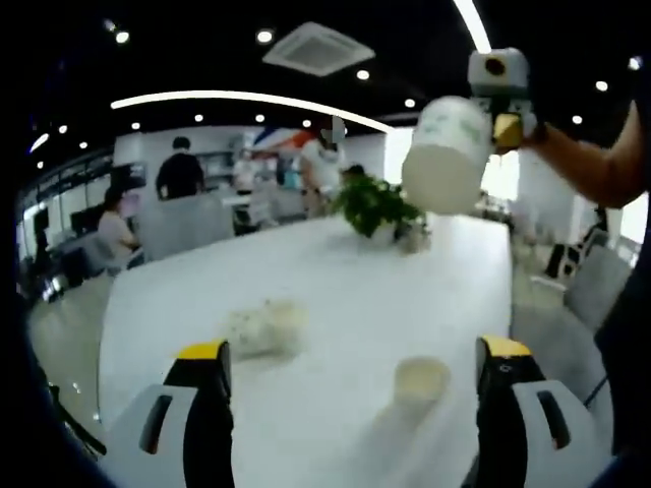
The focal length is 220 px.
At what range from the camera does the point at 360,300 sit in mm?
544

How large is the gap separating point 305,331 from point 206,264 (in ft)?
1.846

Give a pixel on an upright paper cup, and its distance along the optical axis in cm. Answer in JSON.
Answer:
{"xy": [419, 382], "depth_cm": 21.2}

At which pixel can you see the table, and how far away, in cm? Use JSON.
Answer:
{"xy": [305, 264], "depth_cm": 74.8}

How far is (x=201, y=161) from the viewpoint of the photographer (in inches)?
146.48

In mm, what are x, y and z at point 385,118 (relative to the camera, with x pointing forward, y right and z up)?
(4694, 945, 3318)

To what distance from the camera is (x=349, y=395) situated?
27.9 centimetres

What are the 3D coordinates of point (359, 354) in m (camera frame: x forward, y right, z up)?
(0.368, 0.022, -0.193)

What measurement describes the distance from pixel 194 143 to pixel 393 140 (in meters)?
5.169

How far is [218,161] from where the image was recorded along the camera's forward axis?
13.264ft

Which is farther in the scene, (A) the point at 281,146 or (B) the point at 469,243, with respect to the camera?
(A) the point at 281,146

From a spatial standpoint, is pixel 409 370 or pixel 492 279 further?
pixel 492 279

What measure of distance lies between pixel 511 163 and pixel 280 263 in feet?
17.850

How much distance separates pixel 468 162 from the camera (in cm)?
10.2

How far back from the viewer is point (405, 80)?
289.0 cm

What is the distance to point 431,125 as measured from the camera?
0.389 ft

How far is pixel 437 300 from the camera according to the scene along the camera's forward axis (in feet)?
1.751

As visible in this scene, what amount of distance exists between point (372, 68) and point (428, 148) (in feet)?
12.471

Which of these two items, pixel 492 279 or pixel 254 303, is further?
pixel 492 279

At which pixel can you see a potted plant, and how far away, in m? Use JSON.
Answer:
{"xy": [376, 203], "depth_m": 0.787}
